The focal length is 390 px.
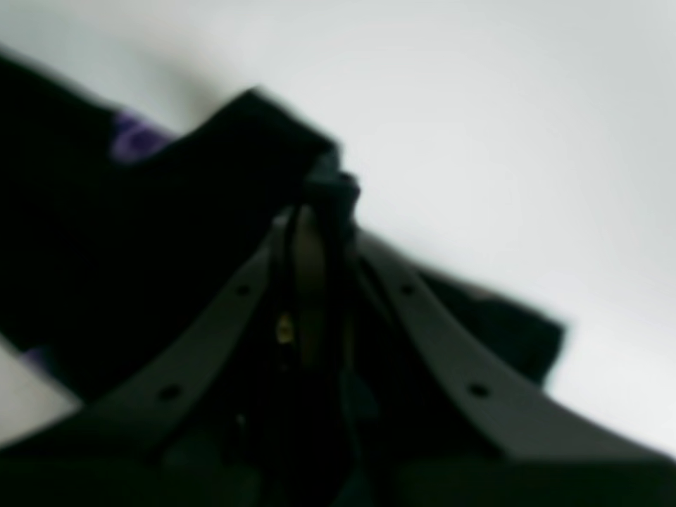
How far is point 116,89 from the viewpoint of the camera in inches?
8.67

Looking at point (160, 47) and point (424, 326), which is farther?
point (160, 47)

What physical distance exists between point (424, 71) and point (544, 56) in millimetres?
48

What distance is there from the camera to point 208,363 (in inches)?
2.48

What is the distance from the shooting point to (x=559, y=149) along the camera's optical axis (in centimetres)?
15.9

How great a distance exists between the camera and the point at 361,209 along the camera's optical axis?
0.597 feet

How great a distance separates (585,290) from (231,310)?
0.14 meters

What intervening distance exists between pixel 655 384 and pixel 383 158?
142mm

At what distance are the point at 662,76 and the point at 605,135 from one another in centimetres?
2.8

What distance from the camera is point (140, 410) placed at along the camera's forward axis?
0.05m

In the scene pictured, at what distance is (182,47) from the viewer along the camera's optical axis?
207 mm

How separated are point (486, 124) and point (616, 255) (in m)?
0.07

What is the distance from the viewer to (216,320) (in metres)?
0.07

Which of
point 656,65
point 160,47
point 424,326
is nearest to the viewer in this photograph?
point 424,326

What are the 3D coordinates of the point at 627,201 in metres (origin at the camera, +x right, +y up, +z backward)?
(0.113, 0.020, -0.153)

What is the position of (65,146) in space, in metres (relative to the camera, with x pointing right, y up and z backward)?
(-0.157, 0.062, -0.216)

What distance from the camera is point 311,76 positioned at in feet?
0.61

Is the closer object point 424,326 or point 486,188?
point 424,326

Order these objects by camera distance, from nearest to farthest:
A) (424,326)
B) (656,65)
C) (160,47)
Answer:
(424,326) < (656,65) < (160,47)

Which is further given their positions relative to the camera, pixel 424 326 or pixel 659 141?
pixel 659 141

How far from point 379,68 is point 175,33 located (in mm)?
118

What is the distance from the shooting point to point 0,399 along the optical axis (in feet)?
0.85

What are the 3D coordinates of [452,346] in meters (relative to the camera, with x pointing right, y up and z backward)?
(0.019, -0.016, -0.066)
